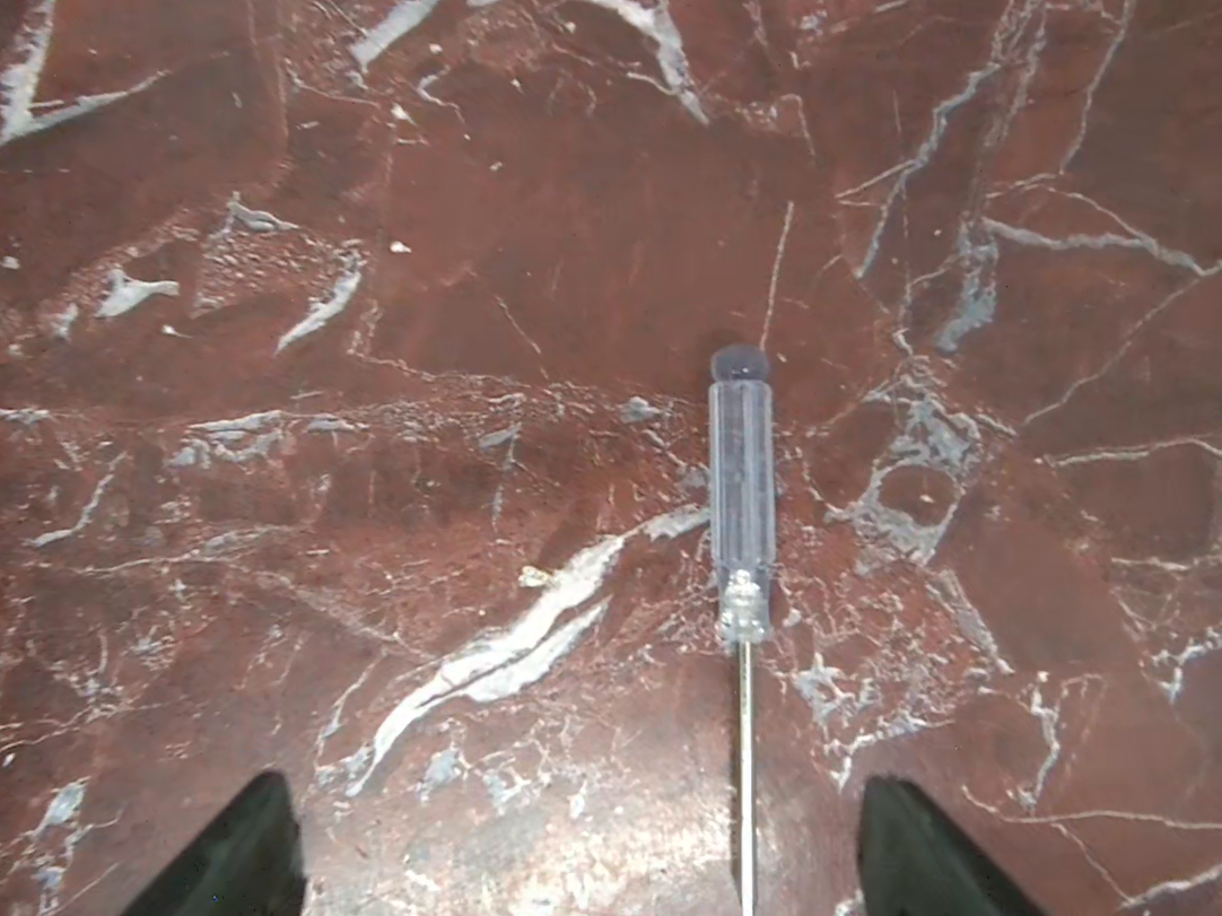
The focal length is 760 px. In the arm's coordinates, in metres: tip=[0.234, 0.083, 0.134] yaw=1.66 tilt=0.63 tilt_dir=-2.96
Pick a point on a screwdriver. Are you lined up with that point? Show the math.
Screwdriver: pixel (739, 366)
Going straight down, the gripper lands at: (606, 652)
Error right in the image ≈ 0.037 m
Error up in the image ≈ 0.074 m
Image right, in the arm's axes = (cos(yaw), sin(yaw)) = (cos(1.66), sin(1.66)) = (-0.089, 0.996)
Image up, in the arm's axes = (-sin(yaw), cos(yaw)) = (-0.996, -0.089)
Move = error right * image right + error up * image up = 0.037 * (-0.089, 0.996) + 0.074 * (-0.996, -0.089) = (-0.077, 0.030) m
Target = tip + move = (0.234, 0.083) + (-0.077, 0.030) = (0.157, 0.113) m
Length of the move = sqrt((-0.077)^2 + 0.030^2) = 0.083 m
Lined up (within 0.02 m)? 0.083 >= 0.02, so no
